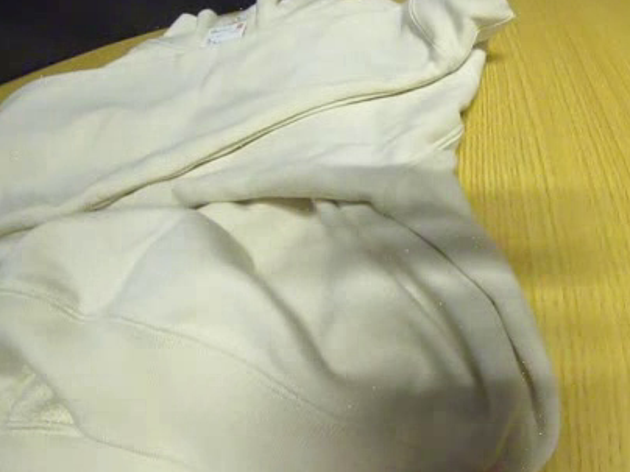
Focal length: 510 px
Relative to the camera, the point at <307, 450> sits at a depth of 5.6 in.
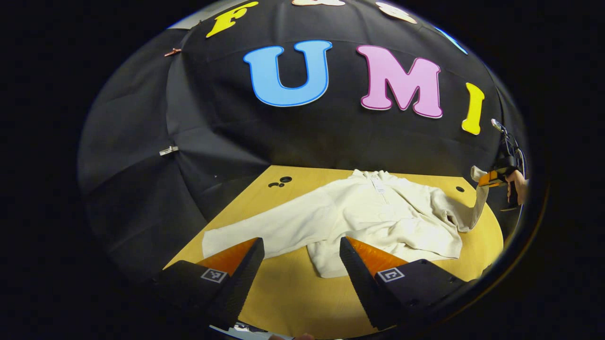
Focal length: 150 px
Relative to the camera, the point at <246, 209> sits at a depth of 18.7 in.
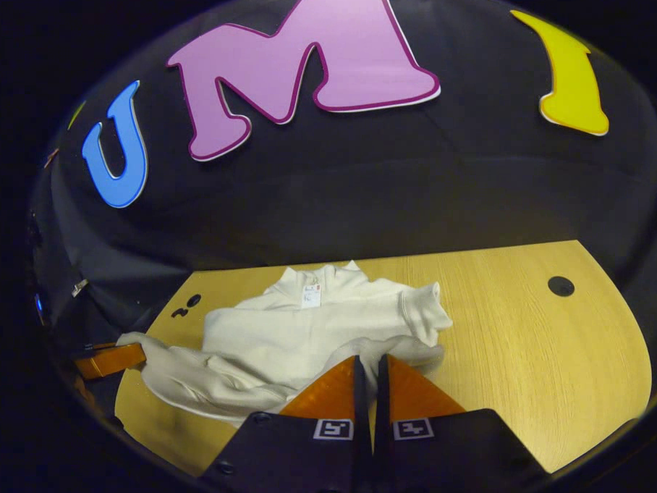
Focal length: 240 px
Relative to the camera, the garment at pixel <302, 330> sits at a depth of 13.9 in.
